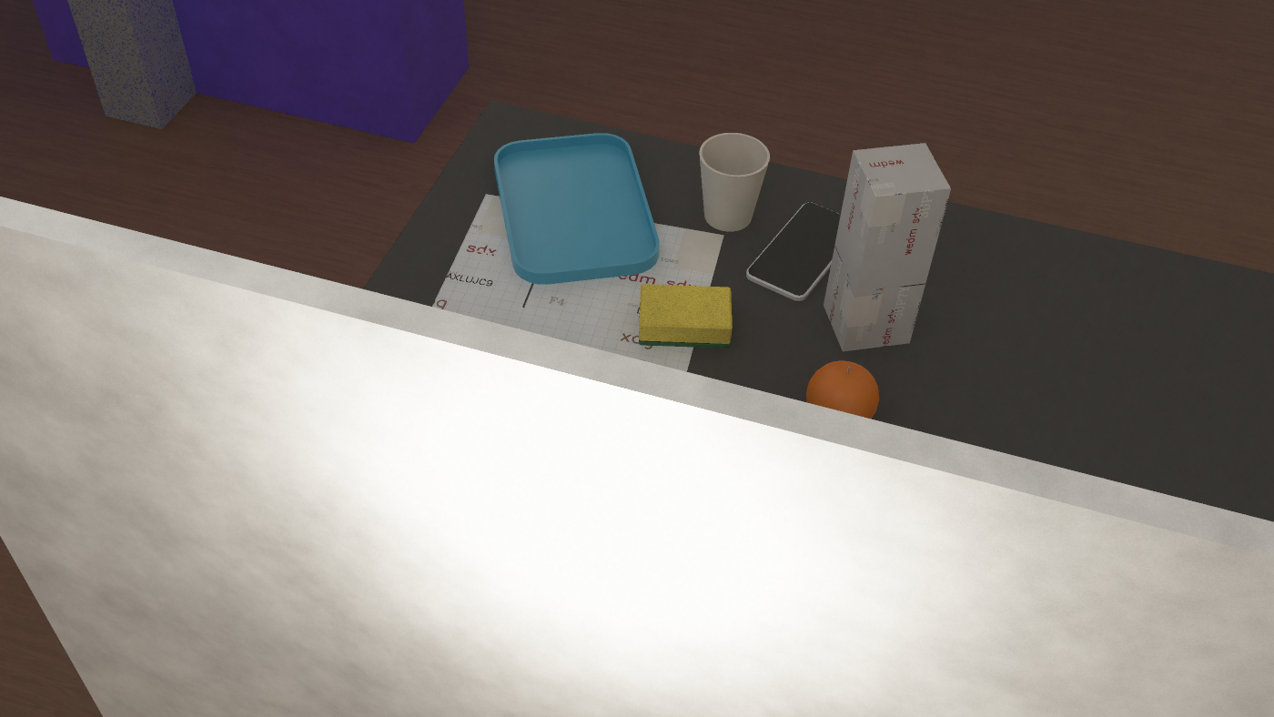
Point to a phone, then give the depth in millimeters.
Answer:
(798,253), 1496 millimeters

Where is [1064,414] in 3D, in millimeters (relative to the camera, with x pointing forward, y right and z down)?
(1351, 445, 58)

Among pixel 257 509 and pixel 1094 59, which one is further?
pixel 1094 59

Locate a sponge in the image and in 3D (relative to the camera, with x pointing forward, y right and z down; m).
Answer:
(685, 316), at (1.385, 0.052, -0.045)

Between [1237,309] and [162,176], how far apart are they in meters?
1.96

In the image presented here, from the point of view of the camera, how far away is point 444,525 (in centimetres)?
75.1

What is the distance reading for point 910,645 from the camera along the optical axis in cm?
69.0

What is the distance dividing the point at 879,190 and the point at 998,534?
2.266 ft

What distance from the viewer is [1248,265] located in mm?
2462

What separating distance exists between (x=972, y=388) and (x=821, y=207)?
0.31m

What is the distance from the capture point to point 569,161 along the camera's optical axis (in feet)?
5.27

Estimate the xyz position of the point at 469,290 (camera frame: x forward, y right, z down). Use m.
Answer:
(1.448, -0.188, -0.076)

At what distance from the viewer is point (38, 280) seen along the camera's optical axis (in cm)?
70.3

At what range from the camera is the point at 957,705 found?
2.351 ft

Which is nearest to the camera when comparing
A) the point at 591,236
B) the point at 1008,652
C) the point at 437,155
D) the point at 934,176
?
the point at 1008,652

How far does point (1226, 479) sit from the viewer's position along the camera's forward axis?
1299 millimetres

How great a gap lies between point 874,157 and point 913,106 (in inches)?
62.00

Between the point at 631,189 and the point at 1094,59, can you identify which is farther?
the point at 1094,59

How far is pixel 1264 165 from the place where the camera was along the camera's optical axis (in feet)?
8.77
